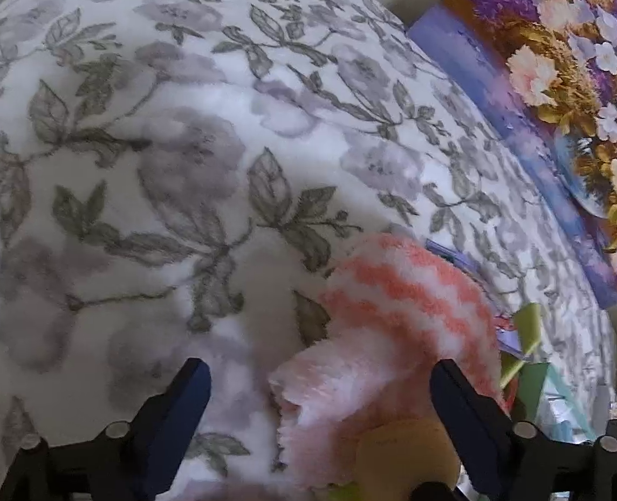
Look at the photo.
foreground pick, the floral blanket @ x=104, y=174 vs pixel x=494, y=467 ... pixel x=494, y=467
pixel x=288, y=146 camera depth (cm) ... 20.5
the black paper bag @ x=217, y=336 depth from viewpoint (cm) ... Not visible.
